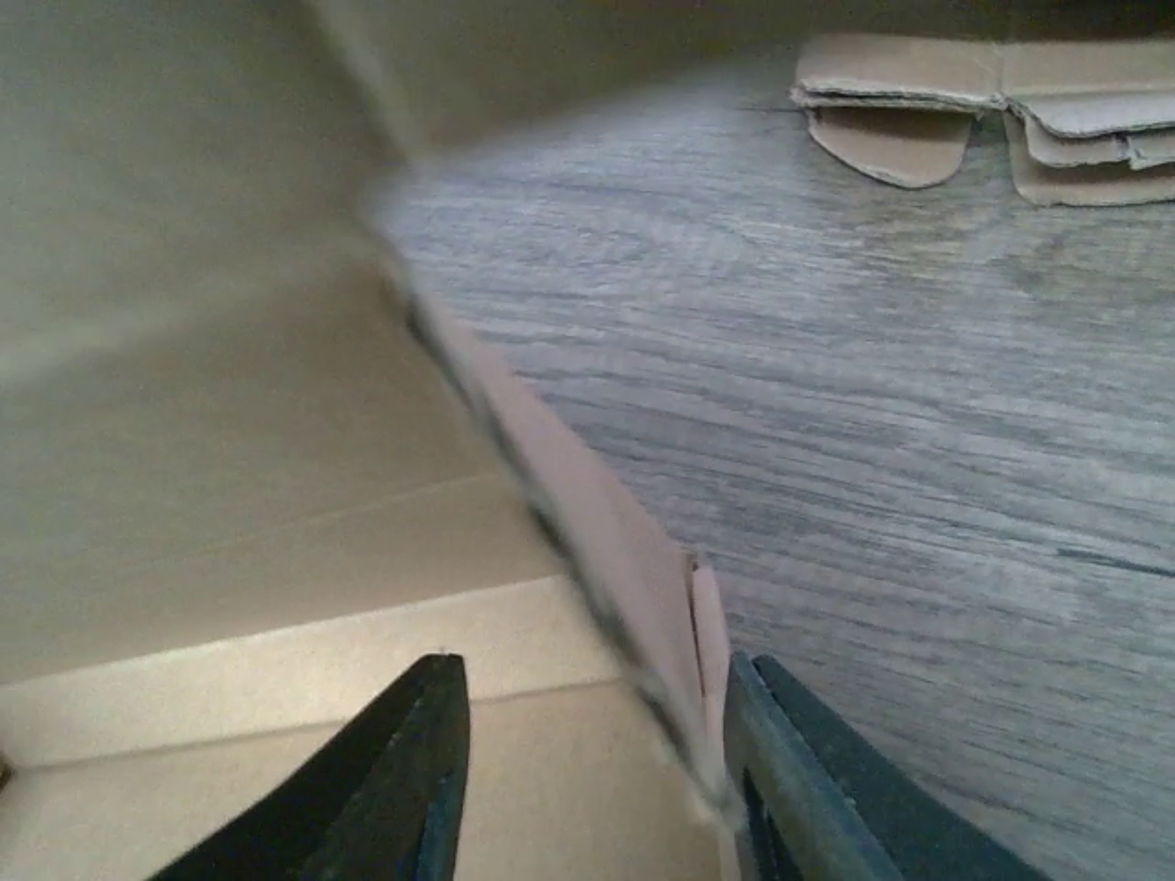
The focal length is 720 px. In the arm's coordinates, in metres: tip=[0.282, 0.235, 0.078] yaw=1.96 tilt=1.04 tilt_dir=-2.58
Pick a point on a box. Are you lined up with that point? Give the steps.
Box: pixel (1078, 83)
Spot straight below the gripper: (682, 771)
Gap right in the image ≈ 0.129 m
Gap up in the image ≈ 0.175 m
Image right, in the arm's axes = (cos(yaw), sin(yaw)) = (cos(1.96), sin(1.96)) = (-0.379, 0.925)
Image up, in the arm's axes = (-sin(yaw), cos(yaw)) = (-0.925, -0.379)
Move = gap right × image right + gap up × image up = 0.129 × (-0.379, 0.925) + 0.175 × (-0.925, -0.379) = (-0.211, 0.053) m
Target = tip + move = (0.282, 0.235) + (-0.211, 0.053) = (0.071, 0.288) m
Distance to move = √((-0.211)² + 0.053²) = 0.218 m
Lined up (within 0.02 m)? 0.218 ≥ 0.02, so no
